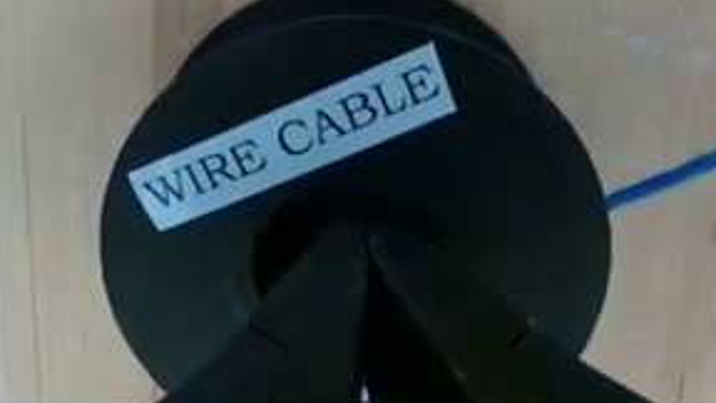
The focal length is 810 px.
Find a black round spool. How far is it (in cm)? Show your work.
Position in the image: (481, 177)
Endpoints: (104, 195), (585, 154)
Size in the image = √((585 − 104)² + (195 − 154)²) = 483 px
Actual size ≈ 6.3 cm
Distance = focal length × actual size ÷ size in the image = 810 × 6.3 ÷ 483 = 10.6 cm
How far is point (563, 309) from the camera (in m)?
0.106
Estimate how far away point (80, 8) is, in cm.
13.3
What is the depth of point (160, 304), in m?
0.111
